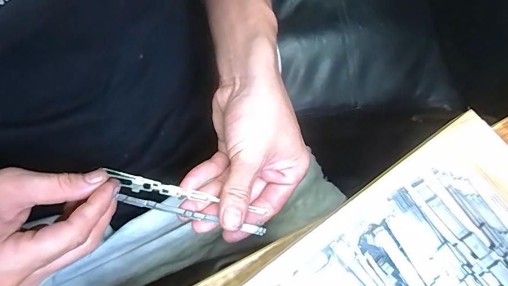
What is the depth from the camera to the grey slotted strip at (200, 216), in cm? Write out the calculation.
Opposite edges: (115, 196), (265, 232)
True size parallel to the image plane ~ 12.3 cm
Size in the image = sqrt((265 - 115)**2 + (232 - 196)**2) = 154 px
Focal length ~ 350 px
Distance = focal length * true size / size in the image = 350 * 12.3 / 154 = 28.0 cm
